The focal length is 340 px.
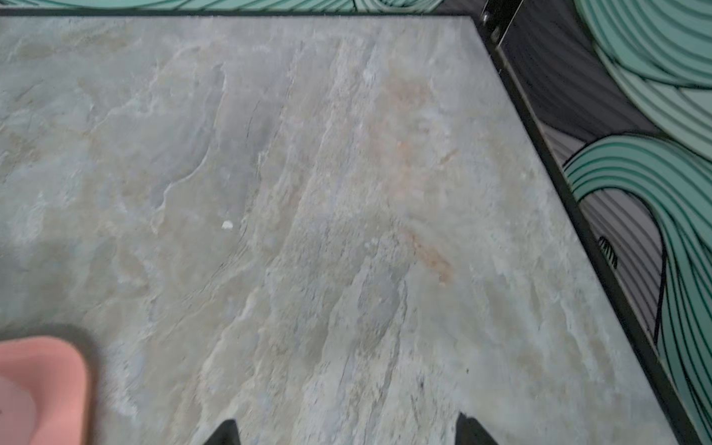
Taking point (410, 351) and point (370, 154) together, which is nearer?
point (410, 351)

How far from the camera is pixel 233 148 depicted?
0.320m

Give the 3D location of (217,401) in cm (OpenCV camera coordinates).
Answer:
(-9.4, 11.4, 21.8)

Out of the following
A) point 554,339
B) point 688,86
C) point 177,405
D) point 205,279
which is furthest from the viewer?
point 688,86

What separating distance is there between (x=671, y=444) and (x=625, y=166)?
233 mm

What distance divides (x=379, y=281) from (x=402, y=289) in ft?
0.066

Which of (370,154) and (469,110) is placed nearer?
(370,154)

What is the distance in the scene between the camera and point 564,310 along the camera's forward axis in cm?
30.0

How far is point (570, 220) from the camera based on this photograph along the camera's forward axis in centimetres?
35.0

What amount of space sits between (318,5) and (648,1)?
1.148 ft

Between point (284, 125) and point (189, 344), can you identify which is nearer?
point (189, 344)

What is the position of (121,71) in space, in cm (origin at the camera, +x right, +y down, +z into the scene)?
(-23.7, -14.1, 33.9)

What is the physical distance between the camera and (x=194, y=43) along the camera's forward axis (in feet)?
1.237

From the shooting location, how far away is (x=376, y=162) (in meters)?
0.342

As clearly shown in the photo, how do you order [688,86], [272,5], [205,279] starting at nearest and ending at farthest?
[205,279] → [688,86] → [272,5]

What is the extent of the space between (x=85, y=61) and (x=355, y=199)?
302 millimetres

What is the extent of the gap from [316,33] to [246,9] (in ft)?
0.336

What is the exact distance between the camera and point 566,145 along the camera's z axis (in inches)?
16.35

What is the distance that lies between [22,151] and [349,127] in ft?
0.954

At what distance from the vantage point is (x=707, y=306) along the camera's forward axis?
0.296m

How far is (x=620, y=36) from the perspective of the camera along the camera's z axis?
14.05 inches

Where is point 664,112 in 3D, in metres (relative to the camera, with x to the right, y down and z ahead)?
(0.279, -0.091, 0.325)

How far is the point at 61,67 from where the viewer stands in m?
0.327
